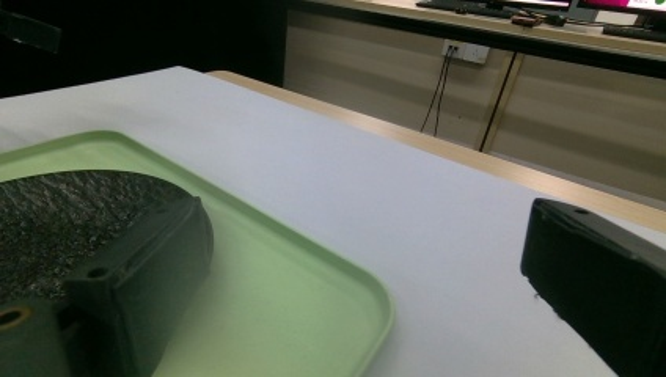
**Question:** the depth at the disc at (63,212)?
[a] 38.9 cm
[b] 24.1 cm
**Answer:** b

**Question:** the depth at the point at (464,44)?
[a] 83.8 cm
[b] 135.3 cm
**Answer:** b

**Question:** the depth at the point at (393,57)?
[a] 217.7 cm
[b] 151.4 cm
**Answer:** b

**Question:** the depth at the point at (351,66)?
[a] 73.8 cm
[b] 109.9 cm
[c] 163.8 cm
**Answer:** c

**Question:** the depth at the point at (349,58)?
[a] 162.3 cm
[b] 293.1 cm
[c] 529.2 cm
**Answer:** a

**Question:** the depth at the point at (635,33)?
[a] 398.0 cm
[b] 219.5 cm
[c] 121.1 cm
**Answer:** c

